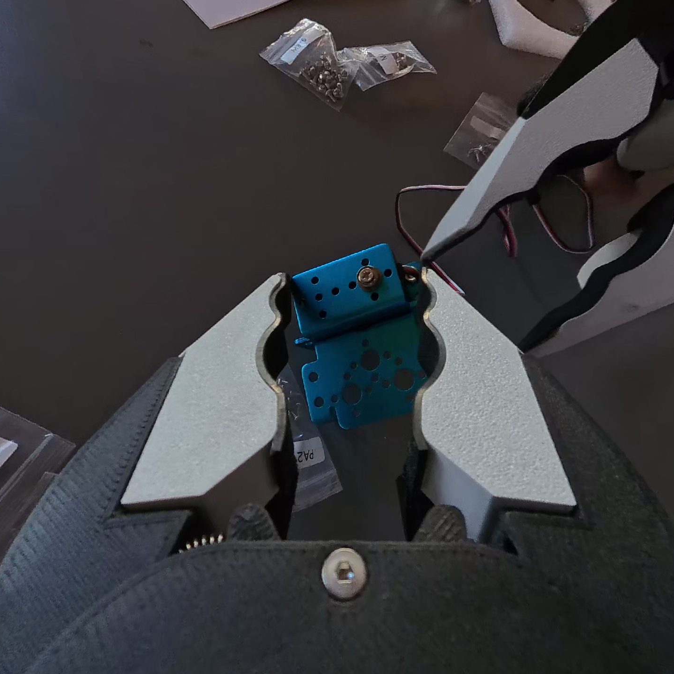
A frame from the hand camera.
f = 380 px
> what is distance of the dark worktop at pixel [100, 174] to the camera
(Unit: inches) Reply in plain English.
The dark worktop at pixel [100, 174] has a depth from the camera of 7.3in.
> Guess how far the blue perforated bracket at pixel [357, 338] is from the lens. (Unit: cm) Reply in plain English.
The range from the camera to the blue perforated bracket at pixel [357, 338] is 15.0cm.
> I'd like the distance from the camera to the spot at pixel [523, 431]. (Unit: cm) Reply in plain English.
Relative to the camera, the spot at pixel [523, 431] sits at a depth of 7.3cm.
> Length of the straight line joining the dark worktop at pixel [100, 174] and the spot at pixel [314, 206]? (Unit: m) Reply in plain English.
Between the dark worktop at pixel [100, 174] and the spot at pixel [314, 206], the distance is 0.104m.
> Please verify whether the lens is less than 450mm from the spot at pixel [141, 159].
yes
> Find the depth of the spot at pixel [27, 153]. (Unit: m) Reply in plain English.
The distance between the lens and the spot at pixel [27, 153] is 0.181m.
